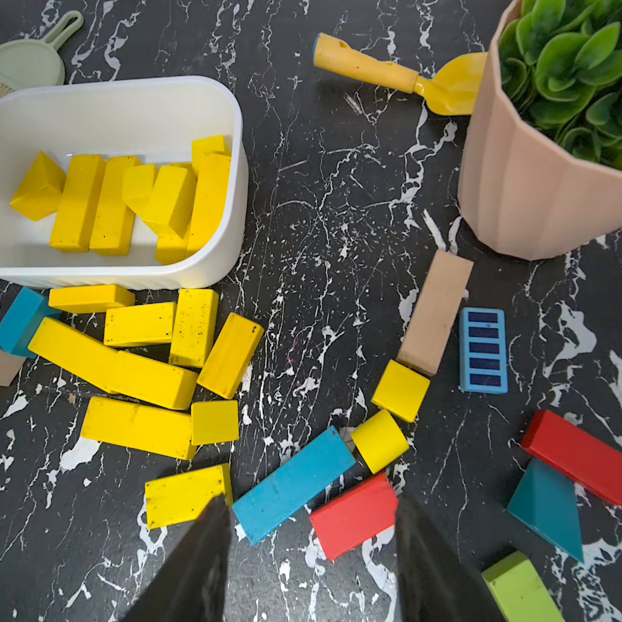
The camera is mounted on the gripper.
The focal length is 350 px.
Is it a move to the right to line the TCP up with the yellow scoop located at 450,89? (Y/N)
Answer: Y
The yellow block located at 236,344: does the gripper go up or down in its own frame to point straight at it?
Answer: down
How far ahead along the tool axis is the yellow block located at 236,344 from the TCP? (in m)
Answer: about 0.176 meters
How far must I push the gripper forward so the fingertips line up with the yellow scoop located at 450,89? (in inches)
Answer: about 12.3 inches
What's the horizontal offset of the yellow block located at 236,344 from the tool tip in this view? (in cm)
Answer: left: 6.3 centimeters
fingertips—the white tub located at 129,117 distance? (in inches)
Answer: about 14.0 inches
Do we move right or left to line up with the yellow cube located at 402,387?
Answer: right
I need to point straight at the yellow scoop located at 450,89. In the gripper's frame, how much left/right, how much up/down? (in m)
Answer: right: 0.123 meters, then up: 0.118 meters
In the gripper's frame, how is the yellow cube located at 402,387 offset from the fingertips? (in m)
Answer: right: 0.059 meters, then down: 0.061 meters, then forward: 0.132 meters
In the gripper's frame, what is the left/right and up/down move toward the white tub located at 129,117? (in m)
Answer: left: 0.171 meters, then up: 0.096 meters
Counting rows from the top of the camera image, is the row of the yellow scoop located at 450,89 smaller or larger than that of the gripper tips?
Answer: smaller
